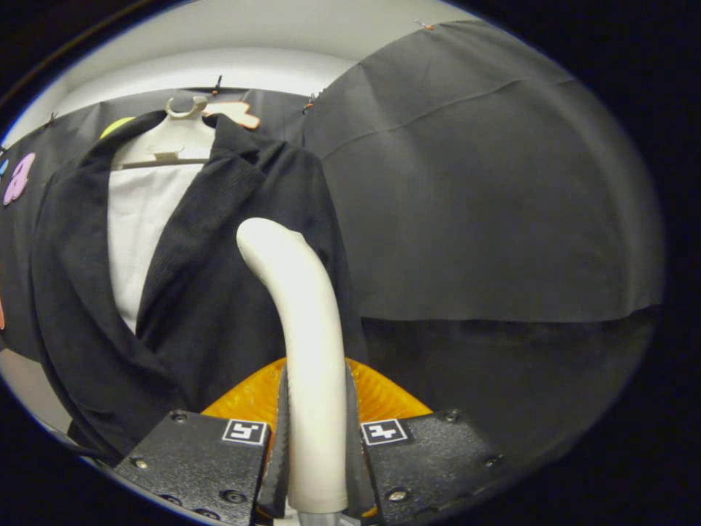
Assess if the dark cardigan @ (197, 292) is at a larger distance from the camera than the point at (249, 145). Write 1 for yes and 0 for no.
0
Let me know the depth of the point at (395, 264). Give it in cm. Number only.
37
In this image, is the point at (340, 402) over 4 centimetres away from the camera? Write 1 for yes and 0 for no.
1
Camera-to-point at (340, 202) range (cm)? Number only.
48
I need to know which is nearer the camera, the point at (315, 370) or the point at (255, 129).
point at (315, 370)
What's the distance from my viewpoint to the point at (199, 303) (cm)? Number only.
17
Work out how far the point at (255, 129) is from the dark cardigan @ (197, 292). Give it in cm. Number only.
69
